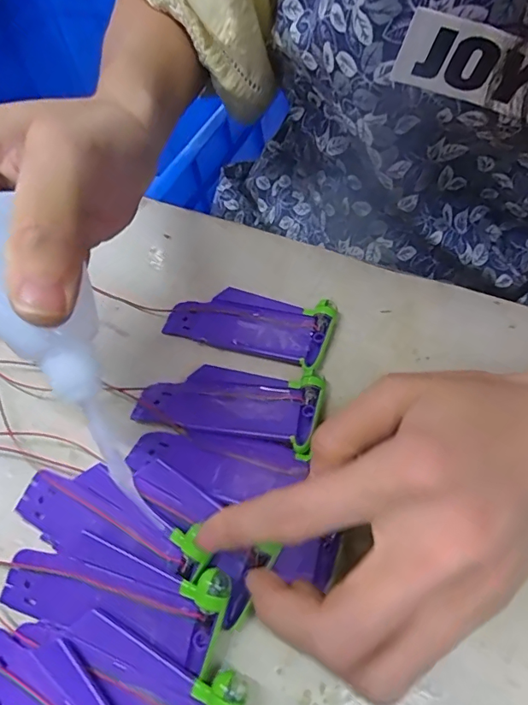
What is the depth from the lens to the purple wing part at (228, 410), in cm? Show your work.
Opposite edges: (145, 389), (316, 424)
Physical size across the line of sight ≈ 8.6 cm
Apparent size = √((316 - 145)² + (424 - 389)²) = 175 px
Focal length ≈ 480 px
Depth = focal length × physical size / apparent size = 480 × 8.6 / 175 = 23.6 cm
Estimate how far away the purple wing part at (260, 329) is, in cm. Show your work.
Opposite edges: (176, 304), (330, 341)
Physical size across the line of sight ≈ 8.6 cm
Apparent size = √((330 - 176)² + (341 - 304)²) = 158 px
Depth = focal length × physical size / apparent size = 480 × 8.6 / 158 = 26.1 cm
